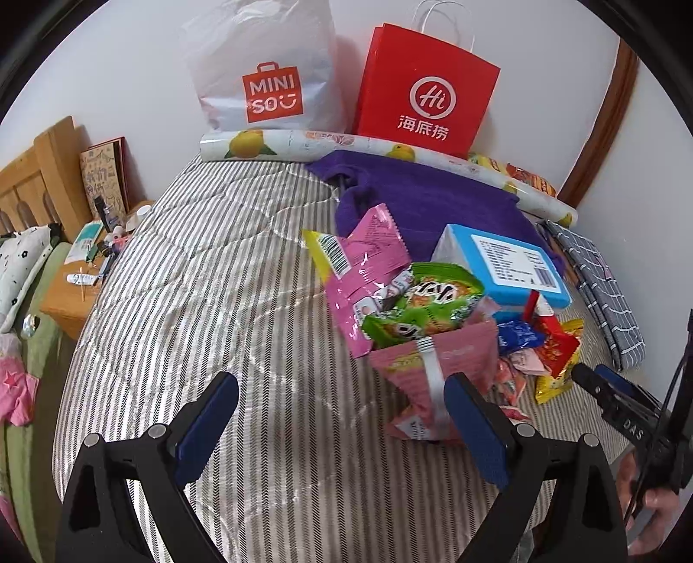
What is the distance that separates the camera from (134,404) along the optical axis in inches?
5.55

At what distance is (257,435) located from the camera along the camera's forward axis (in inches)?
6.04

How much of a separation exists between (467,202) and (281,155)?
32.3 centimetres

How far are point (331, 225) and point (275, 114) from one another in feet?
0.758

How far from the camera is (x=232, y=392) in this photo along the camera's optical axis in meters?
0.101

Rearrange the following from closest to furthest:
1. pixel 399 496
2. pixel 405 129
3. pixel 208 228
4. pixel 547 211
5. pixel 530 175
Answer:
pixel 399 496
pixel 208 228
pixel 405 129
pixel 547 211
pixel 530 175

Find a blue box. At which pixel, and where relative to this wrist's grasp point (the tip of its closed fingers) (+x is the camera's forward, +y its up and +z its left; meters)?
(507,263), offset (0.090, 0.070, -0.160)

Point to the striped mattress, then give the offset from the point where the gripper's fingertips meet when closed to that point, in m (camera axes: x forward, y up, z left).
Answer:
(207, 303), offset (0.078, 0.032, 0.116)

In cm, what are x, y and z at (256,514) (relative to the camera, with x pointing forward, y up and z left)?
(12.0, -13.4, 5.4)

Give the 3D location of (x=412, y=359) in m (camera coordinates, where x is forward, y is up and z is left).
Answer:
(0.152, -0.035, -0.042)

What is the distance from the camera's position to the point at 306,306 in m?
0.225

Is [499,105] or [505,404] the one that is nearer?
[505,404]

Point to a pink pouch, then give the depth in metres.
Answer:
(437,373), 0.139 metres

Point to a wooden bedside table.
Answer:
(73, 289)

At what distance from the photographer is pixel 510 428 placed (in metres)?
0.066

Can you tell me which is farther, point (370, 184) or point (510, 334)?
point (370, 184)

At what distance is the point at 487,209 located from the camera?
0.409 metres

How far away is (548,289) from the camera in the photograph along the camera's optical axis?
8.52 inches

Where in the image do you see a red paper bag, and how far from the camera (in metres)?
(425, 91), 0.334 metres

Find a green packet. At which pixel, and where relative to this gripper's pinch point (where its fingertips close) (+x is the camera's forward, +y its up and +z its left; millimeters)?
[425,307], offset (36, 30, -54)

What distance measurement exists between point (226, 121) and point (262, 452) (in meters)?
0.457

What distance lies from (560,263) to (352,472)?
1.319 ft

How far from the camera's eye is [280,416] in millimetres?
165
